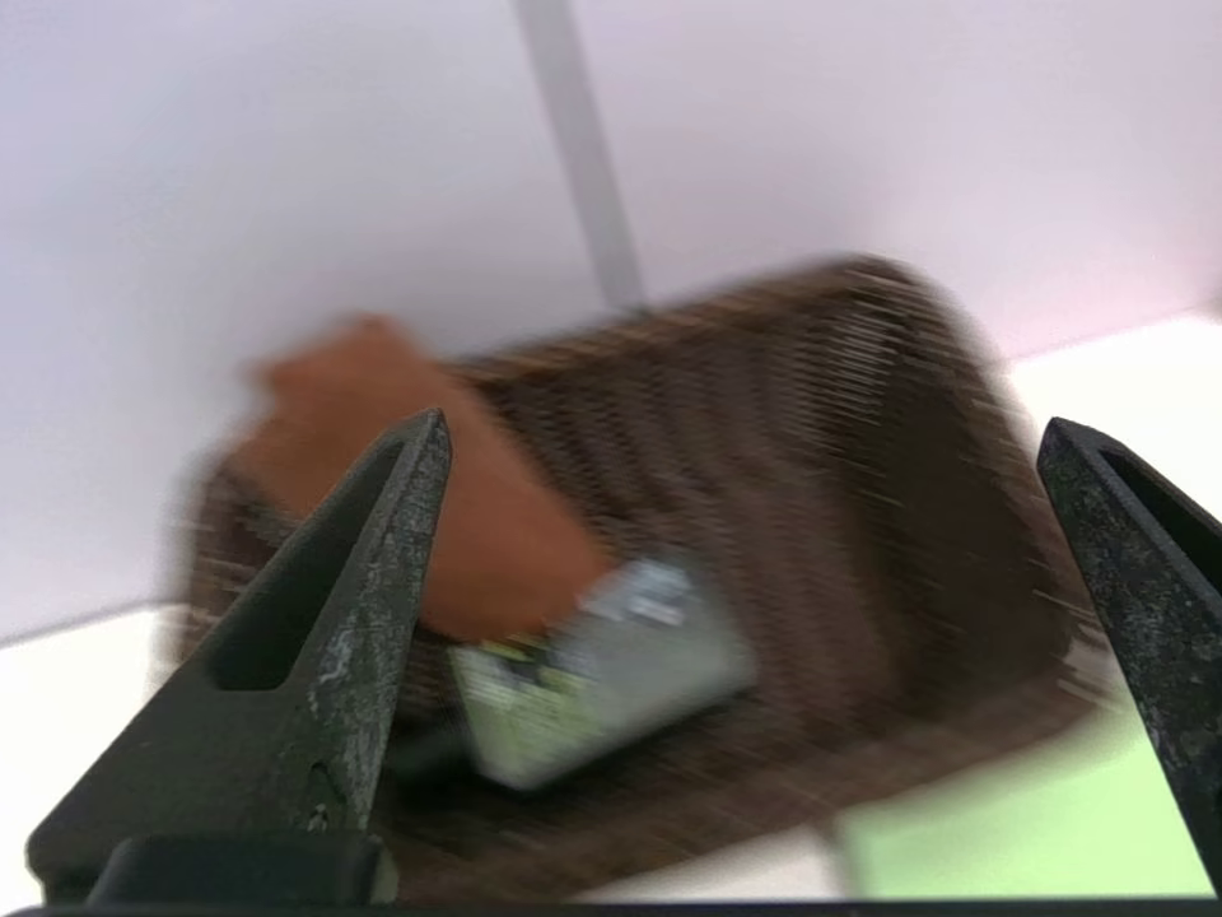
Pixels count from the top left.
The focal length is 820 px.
Carrying the packet to the dark brown basket at (862, 508) means a horizontal move to the right in the frame.
Sliding the dark brown basket at (862, 508) over to the packet would move it in the image in this vertical direction: down.
